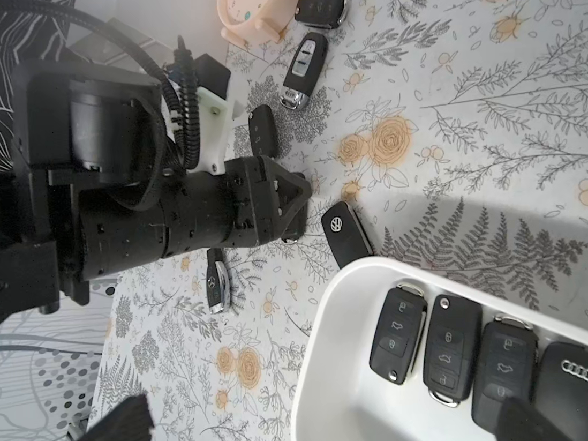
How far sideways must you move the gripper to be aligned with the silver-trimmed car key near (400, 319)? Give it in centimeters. right 5.7
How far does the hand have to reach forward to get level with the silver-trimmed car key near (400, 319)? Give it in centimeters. 14.6
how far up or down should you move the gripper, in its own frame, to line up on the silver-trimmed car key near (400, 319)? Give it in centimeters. down 10.1
